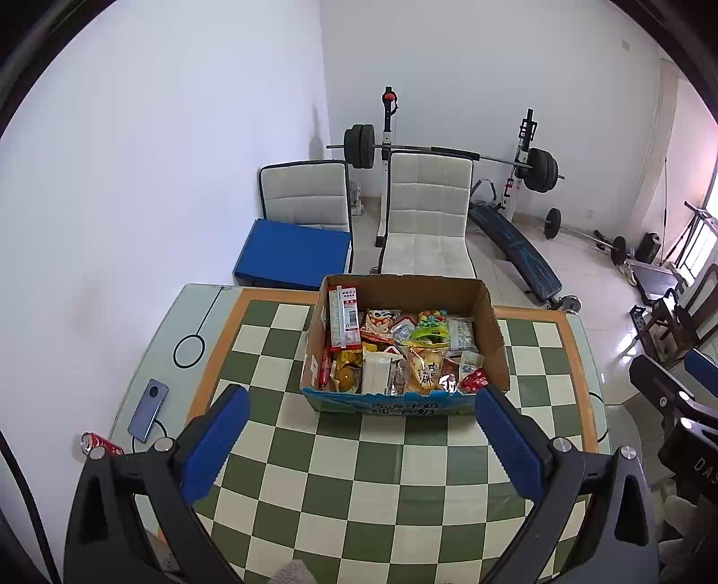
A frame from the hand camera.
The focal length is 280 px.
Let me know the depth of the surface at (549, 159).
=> The depth is 128.1 cm.
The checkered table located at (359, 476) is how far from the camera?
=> The checkered table located at (359, 476) sits about 39.0 cm away.
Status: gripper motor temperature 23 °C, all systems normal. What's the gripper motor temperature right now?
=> The gripper motor temperature is 23 °C.
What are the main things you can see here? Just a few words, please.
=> Snack box, table, phone, drink can, chairs, barbells, robot arms
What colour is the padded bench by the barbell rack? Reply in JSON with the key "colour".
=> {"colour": "dark blue"}
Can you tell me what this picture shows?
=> Two robot arms reach over a table holding an open cardboard box of packaged snacks, with chairs and exercise equipment in the room behind.
